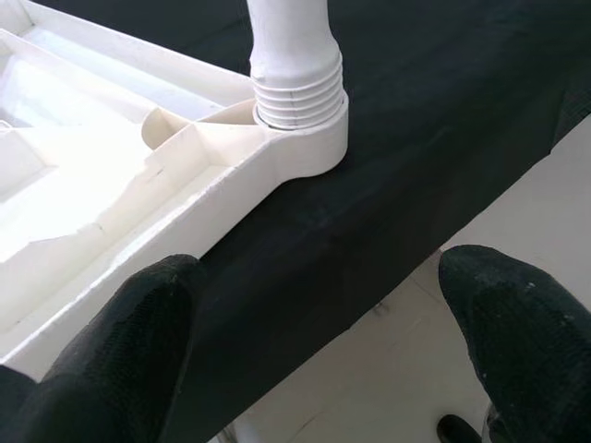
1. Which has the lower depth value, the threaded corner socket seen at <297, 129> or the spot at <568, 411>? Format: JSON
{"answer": "spot at <568, 411>"}
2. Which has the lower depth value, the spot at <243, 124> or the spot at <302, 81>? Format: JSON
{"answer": "spot at <302, 81>"}
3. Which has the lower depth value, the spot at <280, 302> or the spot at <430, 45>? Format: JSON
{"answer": "spot at <280, 302>"}
